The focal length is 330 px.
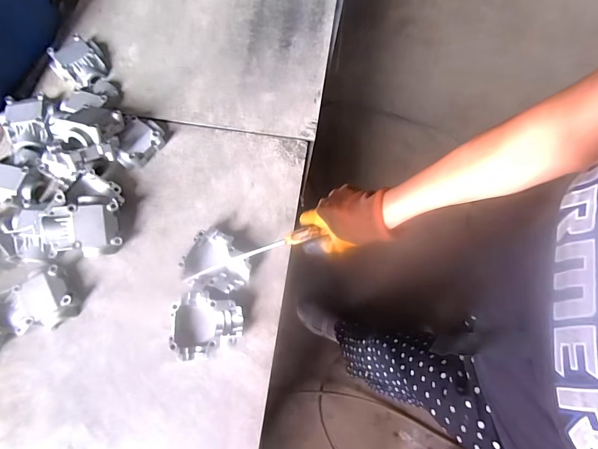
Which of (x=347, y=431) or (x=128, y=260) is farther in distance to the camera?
(x=347, y=431)

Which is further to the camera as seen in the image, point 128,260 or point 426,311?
point 426,311

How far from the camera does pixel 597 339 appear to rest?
0.175 metres

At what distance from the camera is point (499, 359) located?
0.341 m

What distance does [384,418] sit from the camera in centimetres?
109.1

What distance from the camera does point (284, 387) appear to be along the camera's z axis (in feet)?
3.410

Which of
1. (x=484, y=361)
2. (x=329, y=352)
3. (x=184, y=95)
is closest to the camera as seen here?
(x=484, y=361)

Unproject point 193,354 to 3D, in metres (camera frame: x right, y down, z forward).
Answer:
(-0.221, 0.273, 0.698)

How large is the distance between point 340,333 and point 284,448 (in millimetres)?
431

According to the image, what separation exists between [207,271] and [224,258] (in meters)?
0.047

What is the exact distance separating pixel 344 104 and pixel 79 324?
1.258 metres

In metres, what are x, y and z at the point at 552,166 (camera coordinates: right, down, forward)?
(0.257, -0.059, 0.339)

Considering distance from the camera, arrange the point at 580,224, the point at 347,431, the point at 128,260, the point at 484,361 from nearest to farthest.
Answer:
the point at 580,224 < the point at 484,361 < the point at 128,260 < the point at 347,431

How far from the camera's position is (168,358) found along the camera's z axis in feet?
2.359

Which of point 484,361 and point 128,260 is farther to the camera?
point 128,260

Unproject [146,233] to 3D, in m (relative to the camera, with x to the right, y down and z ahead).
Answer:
(-0.365, 0.021, 0.798)

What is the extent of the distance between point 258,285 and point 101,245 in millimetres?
359

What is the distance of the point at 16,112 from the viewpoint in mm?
855

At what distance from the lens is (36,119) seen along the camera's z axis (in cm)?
85.2

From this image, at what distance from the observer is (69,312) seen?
72.5cm

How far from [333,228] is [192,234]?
0.459m

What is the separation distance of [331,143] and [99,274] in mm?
1024

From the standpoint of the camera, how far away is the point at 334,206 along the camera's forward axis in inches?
18.23
